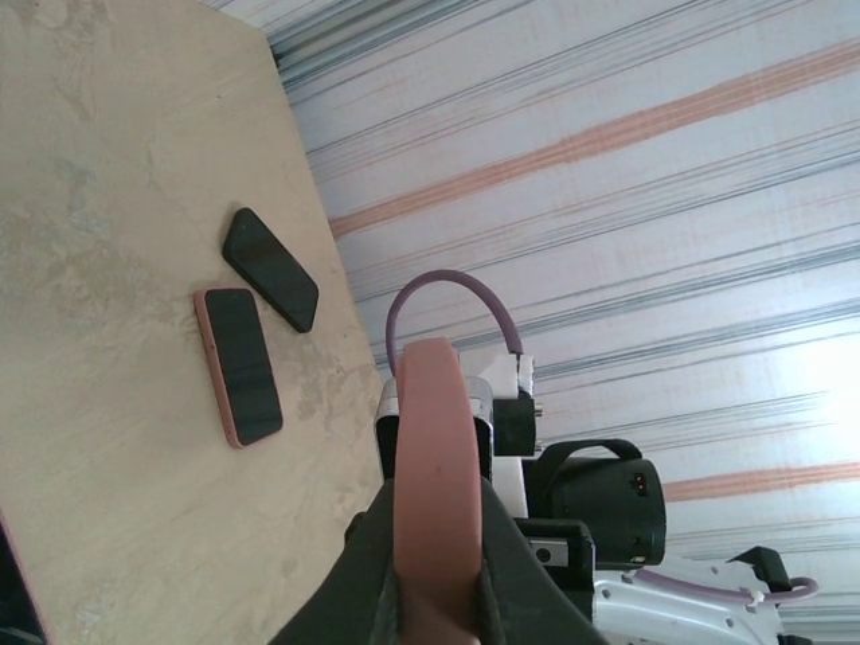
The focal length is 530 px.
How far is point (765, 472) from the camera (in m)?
0.740
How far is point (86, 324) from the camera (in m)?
0.367
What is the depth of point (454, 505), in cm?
7.3
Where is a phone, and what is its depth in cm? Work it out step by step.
Pixel: (243, 379)
Edges: (221, 289), (257, 440)
Span in pixels = √((257 − 221)² + (440 − 289)²) = 155 px
Actual span ≈ 14.6 cm
Distance from the camera = focal length × actual span / span in pixels = 530 × 14.6 / 155 = 49.9 cm
